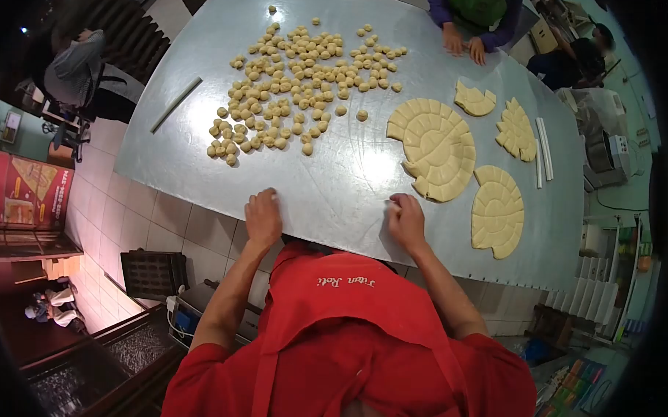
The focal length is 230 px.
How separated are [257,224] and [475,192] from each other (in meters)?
0.645

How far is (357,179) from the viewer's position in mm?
609

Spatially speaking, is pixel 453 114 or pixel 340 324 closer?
pixel 340 324

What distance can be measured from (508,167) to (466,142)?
206mm

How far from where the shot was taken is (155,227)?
54.45 inches

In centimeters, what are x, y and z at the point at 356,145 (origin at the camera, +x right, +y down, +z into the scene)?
(6.3, -17.5, 61.5)

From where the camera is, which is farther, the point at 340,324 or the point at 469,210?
the point at 469,210

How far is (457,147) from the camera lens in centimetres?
61.2

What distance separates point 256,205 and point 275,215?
0.184 feet

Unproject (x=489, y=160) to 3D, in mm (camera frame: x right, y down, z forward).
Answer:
(539, -161, 631)

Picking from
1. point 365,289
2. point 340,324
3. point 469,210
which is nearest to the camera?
point 340,324

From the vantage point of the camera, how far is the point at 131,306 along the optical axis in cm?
130.2

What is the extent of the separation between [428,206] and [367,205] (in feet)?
0.598

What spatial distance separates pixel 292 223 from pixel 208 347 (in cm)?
38.4

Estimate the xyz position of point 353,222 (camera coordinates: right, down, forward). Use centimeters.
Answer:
(5.2, 3.8, 59.9)

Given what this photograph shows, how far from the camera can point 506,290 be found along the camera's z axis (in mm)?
1375

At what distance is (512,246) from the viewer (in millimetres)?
607

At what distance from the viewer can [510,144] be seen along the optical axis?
61.3cm

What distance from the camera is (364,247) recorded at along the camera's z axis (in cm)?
59.7

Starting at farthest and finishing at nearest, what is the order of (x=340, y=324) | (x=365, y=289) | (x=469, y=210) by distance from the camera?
(x=469, y=210)
(x=365, y=289)
(x=340, y=324)

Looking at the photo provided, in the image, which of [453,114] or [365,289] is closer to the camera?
[365,289]

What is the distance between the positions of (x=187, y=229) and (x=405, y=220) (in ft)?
5.011

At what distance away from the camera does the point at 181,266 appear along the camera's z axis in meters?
1.277
